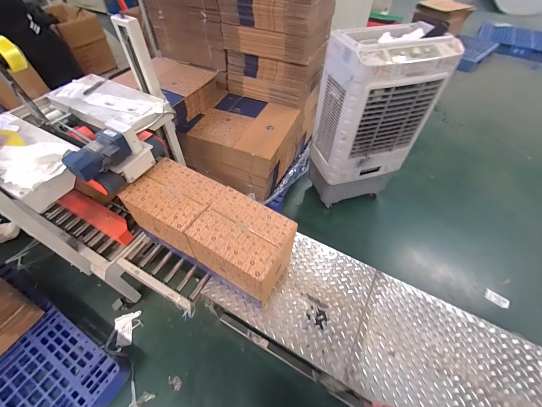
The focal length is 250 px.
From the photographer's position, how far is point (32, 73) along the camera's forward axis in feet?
5.112

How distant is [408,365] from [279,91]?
163.9 centimetres

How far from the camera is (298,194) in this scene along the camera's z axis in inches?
80.10

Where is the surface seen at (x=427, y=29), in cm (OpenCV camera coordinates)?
(80.6, -89.6, 126.6)

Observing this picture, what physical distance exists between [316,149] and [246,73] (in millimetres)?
718

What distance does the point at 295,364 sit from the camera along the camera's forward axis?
1266 mm

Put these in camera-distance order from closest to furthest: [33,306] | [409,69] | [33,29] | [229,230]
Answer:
1. [229,230]
2. [409,69]
3. [33,306]
4. [33,29]

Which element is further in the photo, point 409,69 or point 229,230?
point 409,69

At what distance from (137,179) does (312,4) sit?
123.6cm

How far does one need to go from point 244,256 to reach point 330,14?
165.8 centimetres

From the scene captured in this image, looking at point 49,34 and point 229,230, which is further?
point 49,34

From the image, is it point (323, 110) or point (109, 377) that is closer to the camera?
point (109, 377)

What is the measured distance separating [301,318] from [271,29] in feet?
5.059

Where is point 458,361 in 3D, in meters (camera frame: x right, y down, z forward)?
(0.741, 0.624, 0.973)

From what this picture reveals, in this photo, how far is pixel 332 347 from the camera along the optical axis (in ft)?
3.178

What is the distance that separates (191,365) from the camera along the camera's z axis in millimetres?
1307

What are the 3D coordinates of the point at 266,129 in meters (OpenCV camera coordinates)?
(-0.029, -0.482, 1.607)

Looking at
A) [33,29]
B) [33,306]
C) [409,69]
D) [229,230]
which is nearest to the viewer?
[229,230]

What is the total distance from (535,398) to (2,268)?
8.764 ft

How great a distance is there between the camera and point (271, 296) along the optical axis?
43.13 inches

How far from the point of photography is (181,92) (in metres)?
1.548

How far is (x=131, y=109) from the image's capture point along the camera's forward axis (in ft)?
3.587

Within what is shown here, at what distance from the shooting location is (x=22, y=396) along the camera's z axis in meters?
1.099
